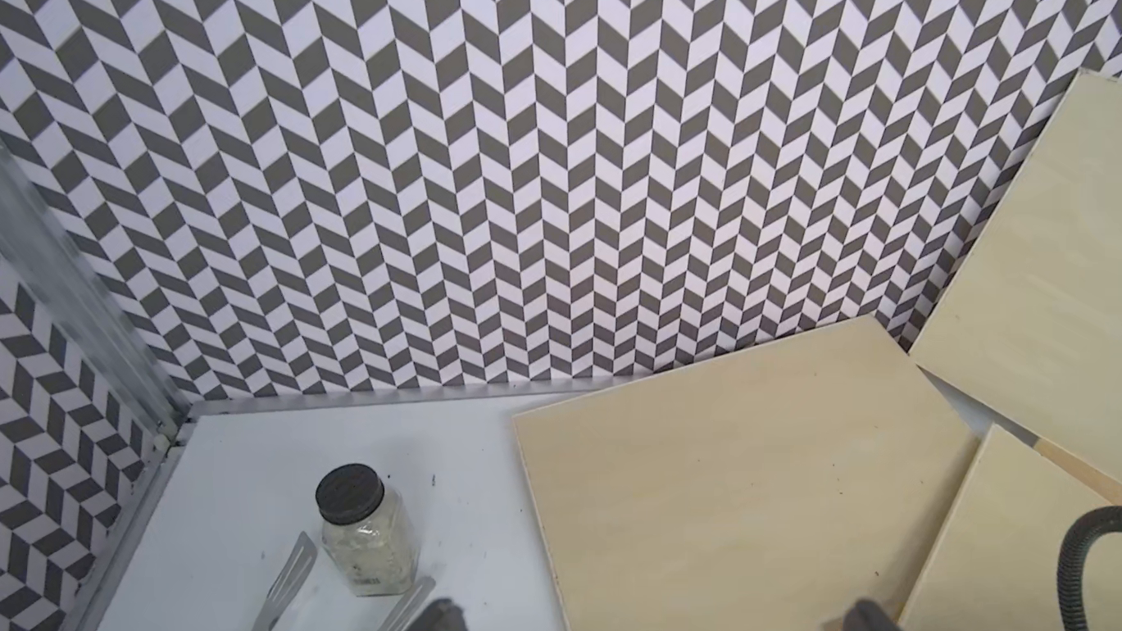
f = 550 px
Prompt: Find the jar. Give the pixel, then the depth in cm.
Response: (364, 539), 41.7 cm

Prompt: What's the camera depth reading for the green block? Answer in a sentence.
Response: I'd need a view that shows the green block, and this one doesn't.

